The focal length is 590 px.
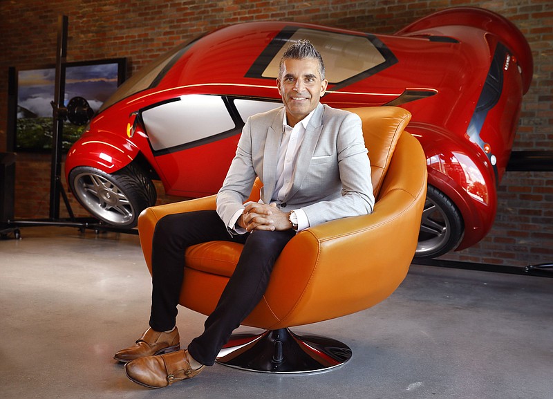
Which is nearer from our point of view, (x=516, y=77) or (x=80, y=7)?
(x=516, y=77)

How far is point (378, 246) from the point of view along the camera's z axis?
5.84 ft

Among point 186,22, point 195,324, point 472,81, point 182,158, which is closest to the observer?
point 195,324

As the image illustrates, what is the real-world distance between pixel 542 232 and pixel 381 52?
1.88 metres

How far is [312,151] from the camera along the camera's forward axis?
1925 mm

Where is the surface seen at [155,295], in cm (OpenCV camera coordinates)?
(-40, 32, 194)

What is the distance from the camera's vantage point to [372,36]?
141 inches

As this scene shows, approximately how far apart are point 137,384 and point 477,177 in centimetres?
201

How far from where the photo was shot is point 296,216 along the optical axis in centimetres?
178

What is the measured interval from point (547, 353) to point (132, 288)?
2.05 m

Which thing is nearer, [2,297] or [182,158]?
[2,297]

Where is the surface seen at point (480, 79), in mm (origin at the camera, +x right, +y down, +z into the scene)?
(1117, -658, 3205)

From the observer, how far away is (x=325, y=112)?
2006mm

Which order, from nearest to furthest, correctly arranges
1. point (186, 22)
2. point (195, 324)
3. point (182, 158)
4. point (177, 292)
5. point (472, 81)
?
point (177, 292)
point (195, 324)
point (472, 81)
point (182, 158)
point (186, 22)

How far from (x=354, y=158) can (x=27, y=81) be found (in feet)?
20.1

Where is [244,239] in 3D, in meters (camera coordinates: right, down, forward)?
(-0.11, 0.14, 2.01)

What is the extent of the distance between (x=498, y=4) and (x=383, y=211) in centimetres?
317

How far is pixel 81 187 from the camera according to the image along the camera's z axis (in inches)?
170

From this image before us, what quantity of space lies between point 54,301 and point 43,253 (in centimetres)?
151

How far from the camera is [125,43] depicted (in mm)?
6277

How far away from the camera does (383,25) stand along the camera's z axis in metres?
4.82

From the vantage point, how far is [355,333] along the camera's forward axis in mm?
2430

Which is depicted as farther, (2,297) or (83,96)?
(83,96)
